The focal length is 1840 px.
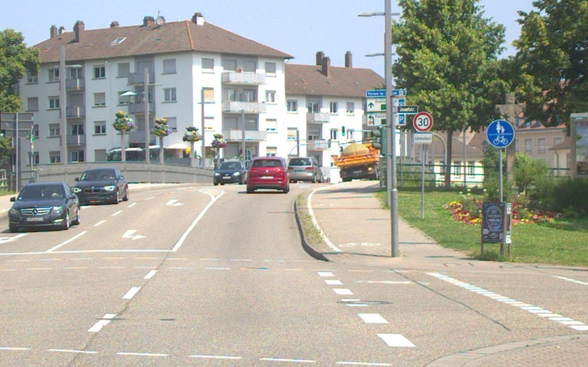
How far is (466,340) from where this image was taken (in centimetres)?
1967

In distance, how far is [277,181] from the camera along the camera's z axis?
7961cm

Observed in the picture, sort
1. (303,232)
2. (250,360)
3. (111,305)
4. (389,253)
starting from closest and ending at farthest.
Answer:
1. (250,360)
2. (111,305)
3. (389,253)
4. (303,232)

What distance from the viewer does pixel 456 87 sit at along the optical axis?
73.8 meters

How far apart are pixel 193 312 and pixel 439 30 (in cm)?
5229

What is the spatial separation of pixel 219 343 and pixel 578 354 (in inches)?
142

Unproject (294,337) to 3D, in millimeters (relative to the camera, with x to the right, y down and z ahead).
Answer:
(3, 1630, 19555)

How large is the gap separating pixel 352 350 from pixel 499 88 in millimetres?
57124

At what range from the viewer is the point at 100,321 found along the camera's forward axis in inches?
842

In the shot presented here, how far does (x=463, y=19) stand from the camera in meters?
74.9

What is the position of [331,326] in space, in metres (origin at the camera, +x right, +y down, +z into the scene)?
(0.43, 1.62, 20.90)

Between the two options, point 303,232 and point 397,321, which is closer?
point 397,321

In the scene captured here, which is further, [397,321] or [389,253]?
[389,253]

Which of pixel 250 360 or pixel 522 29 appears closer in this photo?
pixel 250 360

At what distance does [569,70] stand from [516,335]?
54631 mm

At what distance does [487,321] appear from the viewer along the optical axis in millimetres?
21899

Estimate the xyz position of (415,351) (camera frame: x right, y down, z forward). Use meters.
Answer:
(1.19, 1.64, 18.12)

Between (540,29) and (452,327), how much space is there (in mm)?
53569

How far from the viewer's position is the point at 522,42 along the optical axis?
250ft

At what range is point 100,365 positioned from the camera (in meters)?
16.0

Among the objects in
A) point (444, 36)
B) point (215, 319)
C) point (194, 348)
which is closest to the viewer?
point (194, 348)

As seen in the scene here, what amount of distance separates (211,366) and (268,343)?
2.70 meters

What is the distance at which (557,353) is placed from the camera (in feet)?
59.5
